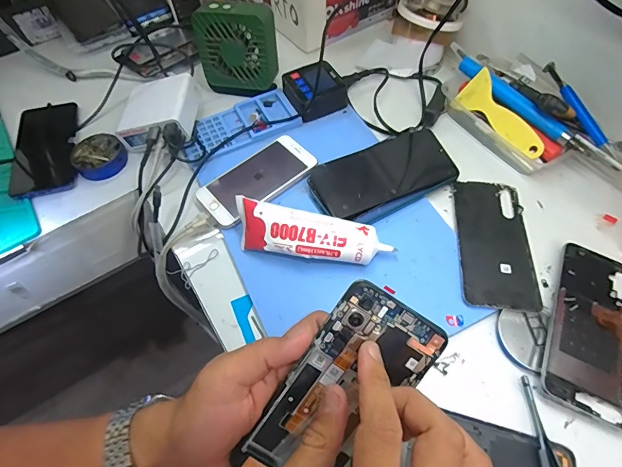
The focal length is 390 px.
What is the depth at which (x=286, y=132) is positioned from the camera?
49.4 centimetres

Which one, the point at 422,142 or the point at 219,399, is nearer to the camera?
the point at 219,399

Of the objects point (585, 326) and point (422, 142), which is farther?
point (422, 142)

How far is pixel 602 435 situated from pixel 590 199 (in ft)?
0.81

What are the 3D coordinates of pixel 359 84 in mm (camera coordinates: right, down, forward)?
(68, -212, 552)

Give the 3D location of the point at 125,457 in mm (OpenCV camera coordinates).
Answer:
(-126, 152, 264)

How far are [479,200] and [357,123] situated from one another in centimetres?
18.1

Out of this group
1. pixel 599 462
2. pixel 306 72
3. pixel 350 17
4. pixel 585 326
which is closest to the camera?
pixel 599 462

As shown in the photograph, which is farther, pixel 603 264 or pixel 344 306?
pixel 603 264

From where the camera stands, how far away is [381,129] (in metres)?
0.50

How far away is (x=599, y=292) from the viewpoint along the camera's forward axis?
14.77 inches

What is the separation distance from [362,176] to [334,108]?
13.1 cm

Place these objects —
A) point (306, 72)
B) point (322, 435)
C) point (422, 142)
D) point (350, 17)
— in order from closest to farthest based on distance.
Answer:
point (322, 435) → point (422, 142) → point (306, 72) → point (350, 17)

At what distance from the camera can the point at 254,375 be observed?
0.24 meters

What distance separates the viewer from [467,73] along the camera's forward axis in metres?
0.49

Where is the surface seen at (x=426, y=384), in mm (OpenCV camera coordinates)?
(100, 131, 338)

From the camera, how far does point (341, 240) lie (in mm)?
370

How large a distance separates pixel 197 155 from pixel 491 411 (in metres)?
0.41

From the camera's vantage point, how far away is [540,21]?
46.6 centimetres

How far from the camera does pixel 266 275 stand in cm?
39.6

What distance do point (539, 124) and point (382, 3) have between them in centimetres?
32.5

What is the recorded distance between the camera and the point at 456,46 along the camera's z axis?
0.52 meters

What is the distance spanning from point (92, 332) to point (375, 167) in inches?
48.31
